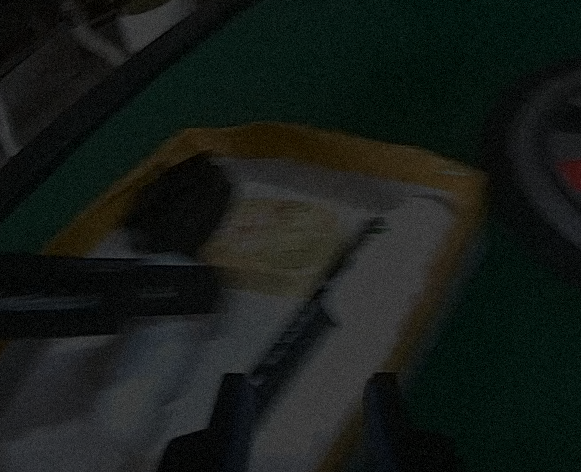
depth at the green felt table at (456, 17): 39.8 centimetres
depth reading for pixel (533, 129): 28.7 centimetres
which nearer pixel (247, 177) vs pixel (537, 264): Pixel (537, 264)
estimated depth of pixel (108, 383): 22.6 centimetres
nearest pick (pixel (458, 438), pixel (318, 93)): Pixel (458, 438)
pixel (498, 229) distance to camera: 24.7 centimetres
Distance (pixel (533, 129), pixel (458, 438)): 18.6 centimetres
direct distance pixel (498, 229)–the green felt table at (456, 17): 23.1 centimetres
